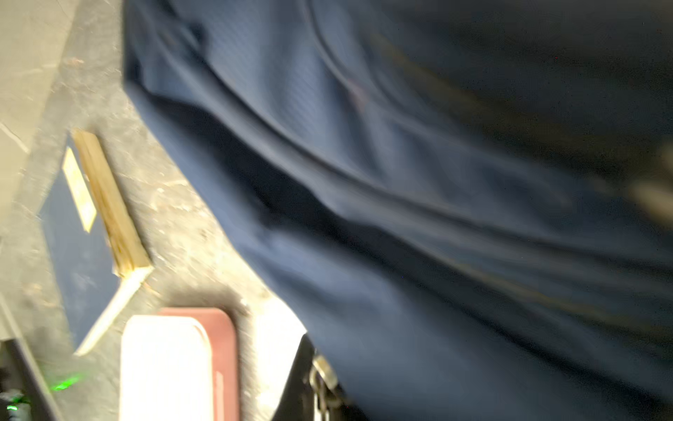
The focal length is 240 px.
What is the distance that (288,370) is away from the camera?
157 mm

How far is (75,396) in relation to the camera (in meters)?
0.249

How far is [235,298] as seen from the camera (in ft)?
0.585

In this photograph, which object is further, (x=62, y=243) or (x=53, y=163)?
(x=53, y=163)

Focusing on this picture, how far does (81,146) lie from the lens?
0.852 ft

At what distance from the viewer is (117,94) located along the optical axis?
0.892ft

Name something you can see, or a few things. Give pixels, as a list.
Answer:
- small metal ring (322, 368)

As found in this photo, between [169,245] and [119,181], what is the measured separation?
0.350 feet

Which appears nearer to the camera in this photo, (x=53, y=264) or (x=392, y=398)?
(x=392, y=398)

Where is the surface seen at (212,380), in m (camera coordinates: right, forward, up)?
(-0.071, 0.151, -0.102)

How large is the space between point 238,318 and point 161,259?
0.327ft

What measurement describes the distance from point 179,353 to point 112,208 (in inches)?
6.43

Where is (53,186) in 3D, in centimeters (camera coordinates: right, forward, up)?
(-32.6, 28.5, 2.7)

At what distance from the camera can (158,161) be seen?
9.04 inches

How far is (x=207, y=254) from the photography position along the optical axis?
0.194 metres

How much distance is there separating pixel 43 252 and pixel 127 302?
0.189 meters

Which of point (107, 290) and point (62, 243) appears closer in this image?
point (107, 290)

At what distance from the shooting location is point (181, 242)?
0.678 ft
